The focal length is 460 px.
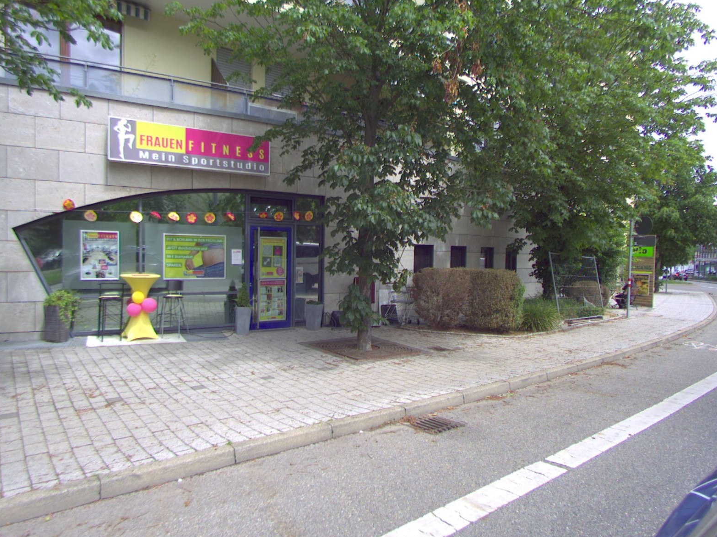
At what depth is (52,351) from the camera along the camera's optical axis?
680 cm

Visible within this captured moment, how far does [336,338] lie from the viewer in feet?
29.6

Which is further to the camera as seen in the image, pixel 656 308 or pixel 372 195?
pixel 656 308

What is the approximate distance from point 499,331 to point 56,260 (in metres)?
9.12

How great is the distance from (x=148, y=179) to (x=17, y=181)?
2052 millimetres

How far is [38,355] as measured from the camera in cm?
654

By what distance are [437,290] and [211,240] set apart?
5009 millimetres

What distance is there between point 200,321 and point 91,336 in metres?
2.06

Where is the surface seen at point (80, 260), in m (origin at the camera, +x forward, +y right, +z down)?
(8.01, -5.01, -0.13)

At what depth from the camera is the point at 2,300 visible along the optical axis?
742 cm

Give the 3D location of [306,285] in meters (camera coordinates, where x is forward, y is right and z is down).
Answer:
(10.46, -1.19, 0.37)

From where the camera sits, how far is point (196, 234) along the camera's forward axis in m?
9.04

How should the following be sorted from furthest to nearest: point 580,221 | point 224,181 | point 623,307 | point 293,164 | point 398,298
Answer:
point 623,307 > point 580,221 > point 398,298 > point 293,164 > point 224,181

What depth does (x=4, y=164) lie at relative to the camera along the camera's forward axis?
7.35 m

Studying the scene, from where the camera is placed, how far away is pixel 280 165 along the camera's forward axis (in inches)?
381

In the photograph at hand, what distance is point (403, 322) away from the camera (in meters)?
10.8

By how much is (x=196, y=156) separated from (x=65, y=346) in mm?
3930

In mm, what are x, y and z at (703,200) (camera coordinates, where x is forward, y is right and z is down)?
(28603, 20907, -3966)

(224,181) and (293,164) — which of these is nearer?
(224,181)

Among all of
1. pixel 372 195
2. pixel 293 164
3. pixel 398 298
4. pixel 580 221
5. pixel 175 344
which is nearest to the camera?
pixel 372 195

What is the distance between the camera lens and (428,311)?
1056 centimetres

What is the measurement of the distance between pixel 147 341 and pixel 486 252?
10632mm

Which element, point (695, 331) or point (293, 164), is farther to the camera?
point (695, 331)
